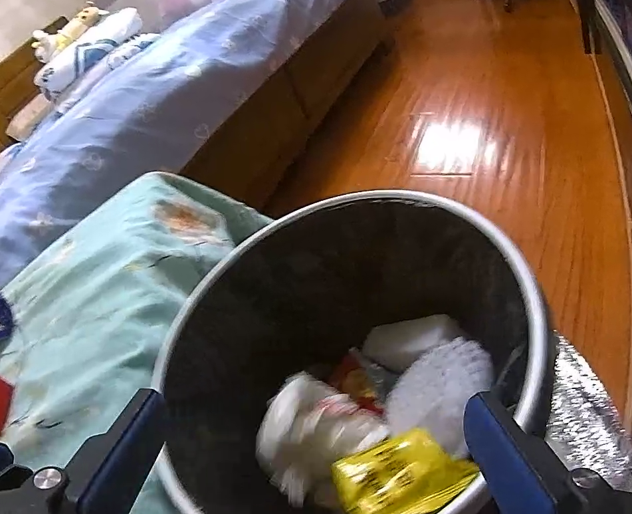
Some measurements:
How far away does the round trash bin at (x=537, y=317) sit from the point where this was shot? 5.6 inches
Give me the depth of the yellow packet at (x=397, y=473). 6.7 inches
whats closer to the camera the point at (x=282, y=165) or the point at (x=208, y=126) the point at (x=208, y=126)
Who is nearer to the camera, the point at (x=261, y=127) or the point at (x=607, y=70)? the point at (x=607, y=70)
